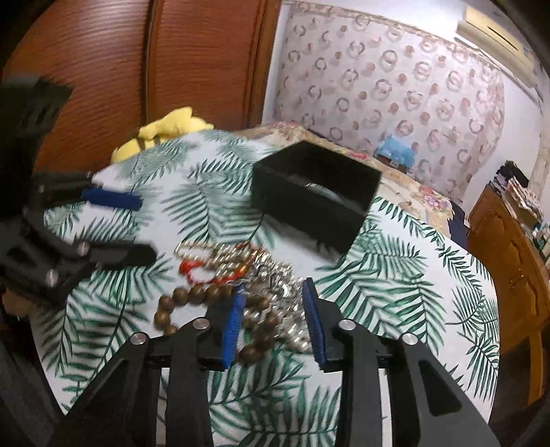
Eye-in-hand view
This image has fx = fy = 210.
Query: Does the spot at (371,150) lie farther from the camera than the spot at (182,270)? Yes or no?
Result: yes
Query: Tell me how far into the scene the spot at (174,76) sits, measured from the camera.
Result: 71.1 centimetres
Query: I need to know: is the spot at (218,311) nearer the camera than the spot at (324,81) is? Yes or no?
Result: yes
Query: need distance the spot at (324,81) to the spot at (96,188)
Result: 219.3 centimetres
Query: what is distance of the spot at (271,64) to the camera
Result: 180.6 centimetres
